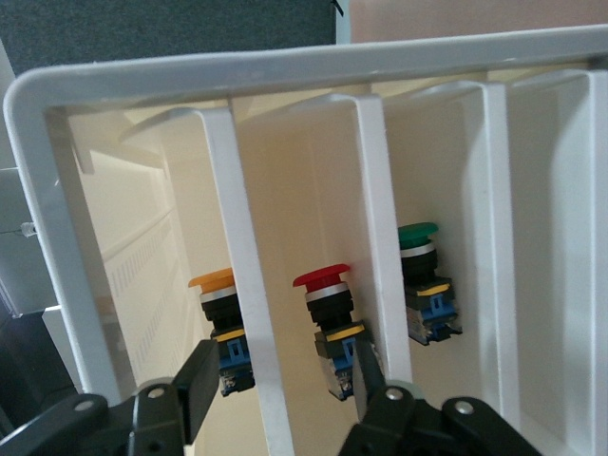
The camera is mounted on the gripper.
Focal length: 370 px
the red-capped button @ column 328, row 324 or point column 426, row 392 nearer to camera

red-capped button @ column 328, row 324

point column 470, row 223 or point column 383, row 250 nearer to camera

point column 383, row 250

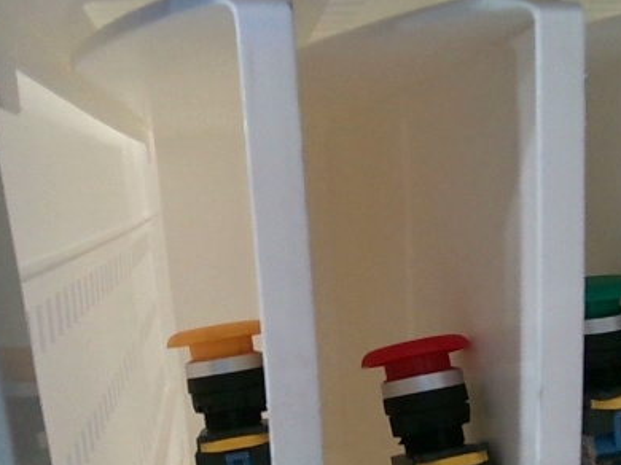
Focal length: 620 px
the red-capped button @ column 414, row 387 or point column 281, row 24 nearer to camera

point column 281, row 24

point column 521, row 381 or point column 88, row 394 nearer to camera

point column 521, row 381

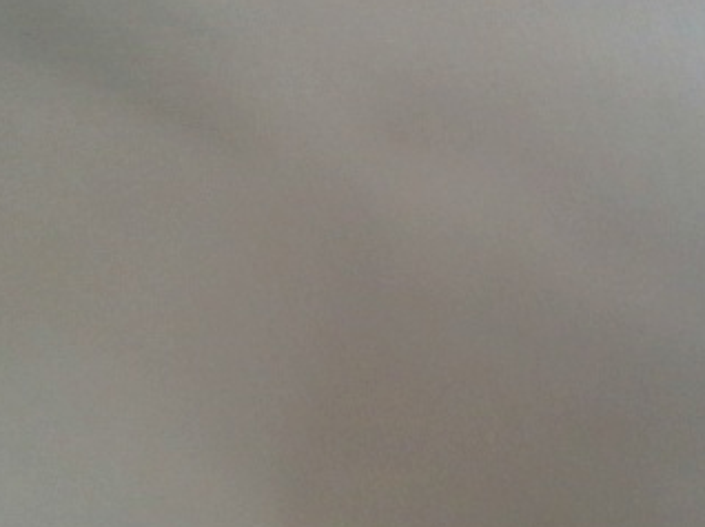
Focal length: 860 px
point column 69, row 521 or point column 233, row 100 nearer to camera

point column 233, row 100

